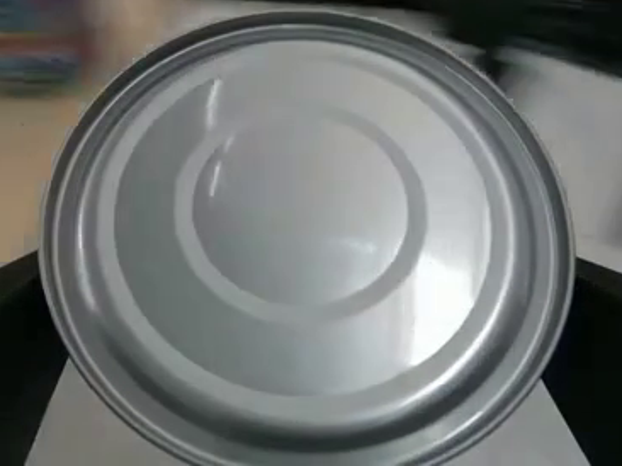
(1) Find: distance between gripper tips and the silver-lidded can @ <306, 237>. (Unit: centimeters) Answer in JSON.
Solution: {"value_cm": 2.3}
